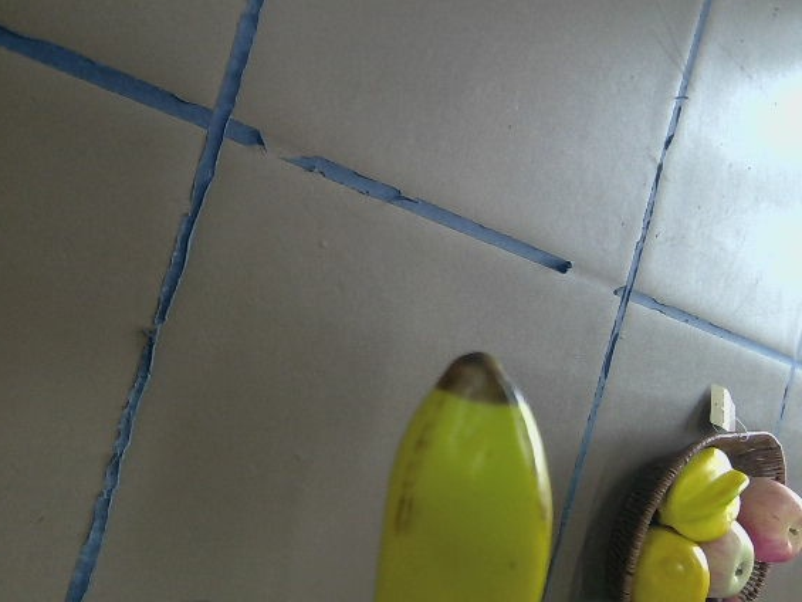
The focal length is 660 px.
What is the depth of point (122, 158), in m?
0.30
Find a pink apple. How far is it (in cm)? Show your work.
Pixel: (771, 509)
Edges: (770, 479), (770, 561)
Apparent size = 561 − 479 = 82 px
Physical size ≈ 8.1 cm
Distance from the camera = focal length × physical size ÷ apparent size = 660 × 8.1 ÷ 82 = 65.2 cm
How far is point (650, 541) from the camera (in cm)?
56.8
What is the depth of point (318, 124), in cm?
36.4
